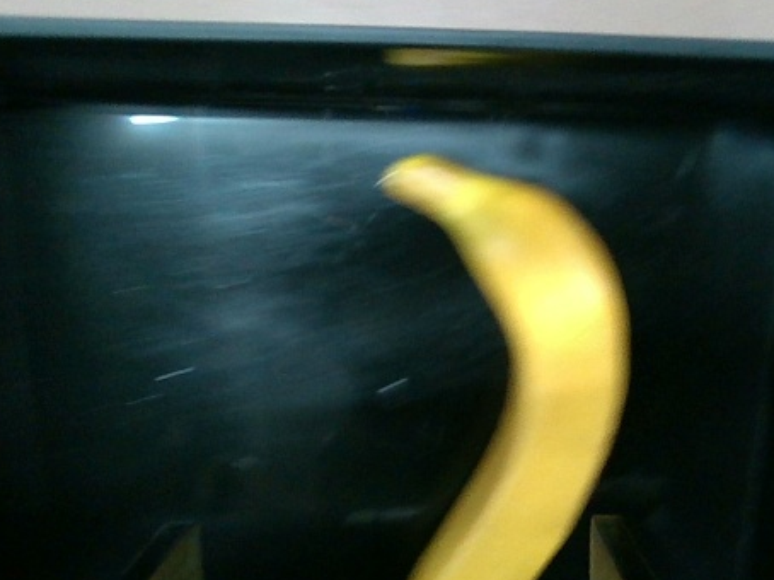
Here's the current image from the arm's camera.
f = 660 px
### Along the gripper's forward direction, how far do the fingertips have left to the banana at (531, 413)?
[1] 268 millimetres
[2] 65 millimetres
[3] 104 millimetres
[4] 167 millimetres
2

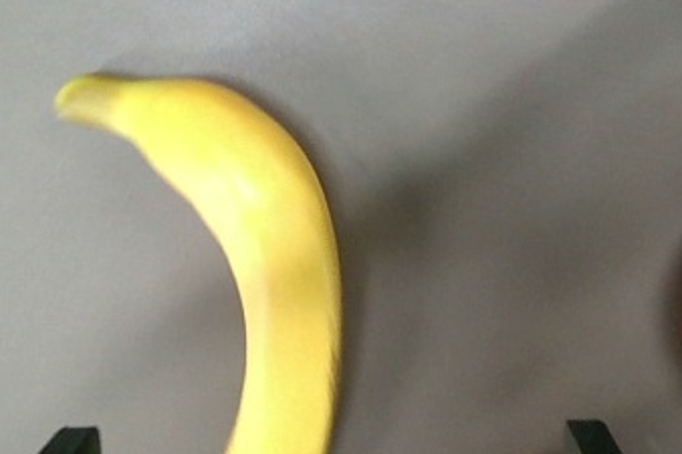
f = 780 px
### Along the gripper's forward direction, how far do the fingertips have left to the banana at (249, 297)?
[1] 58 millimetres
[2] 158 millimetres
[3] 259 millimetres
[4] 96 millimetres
4

